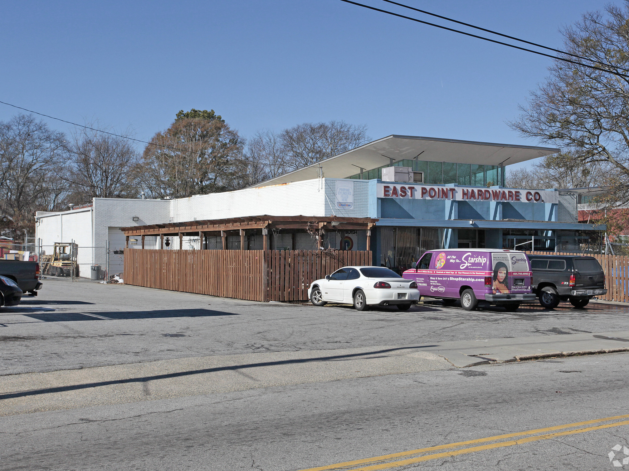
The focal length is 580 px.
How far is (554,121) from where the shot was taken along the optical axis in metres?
31.7

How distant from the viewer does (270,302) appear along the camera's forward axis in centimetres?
2118

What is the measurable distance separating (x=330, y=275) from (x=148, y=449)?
14805mm

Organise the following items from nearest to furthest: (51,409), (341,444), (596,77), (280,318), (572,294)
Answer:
(341,444)
(51,409)
(280,318)
(572,294)
(596,77)

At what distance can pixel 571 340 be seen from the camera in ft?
42.7

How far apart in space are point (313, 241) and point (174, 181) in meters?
29.5

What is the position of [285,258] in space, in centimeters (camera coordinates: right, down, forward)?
(-107, 84, 2164)

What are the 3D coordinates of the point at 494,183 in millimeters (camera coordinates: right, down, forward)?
(10257, -2986, 33291)

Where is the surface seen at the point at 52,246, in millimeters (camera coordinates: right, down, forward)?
(-19383, 819, 43198)

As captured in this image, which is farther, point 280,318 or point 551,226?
point 551,226

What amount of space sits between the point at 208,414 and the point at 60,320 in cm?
871

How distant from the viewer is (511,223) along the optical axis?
29.3m

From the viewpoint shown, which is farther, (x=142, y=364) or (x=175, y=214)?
(x=175, y=214)

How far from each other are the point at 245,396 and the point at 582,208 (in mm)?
47814

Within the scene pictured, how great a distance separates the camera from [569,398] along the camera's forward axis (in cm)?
761

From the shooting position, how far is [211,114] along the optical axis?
63.6m

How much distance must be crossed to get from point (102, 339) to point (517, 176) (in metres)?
75.7

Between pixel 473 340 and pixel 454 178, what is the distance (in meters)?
20.0

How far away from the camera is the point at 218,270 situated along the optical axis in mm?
24024

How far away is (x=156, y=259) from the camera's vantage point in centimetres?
2956

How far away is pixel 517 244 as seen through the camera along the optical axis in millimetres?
30571

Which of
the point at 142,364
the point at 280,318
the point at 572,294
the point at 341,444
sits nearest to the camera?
the point at 341,444
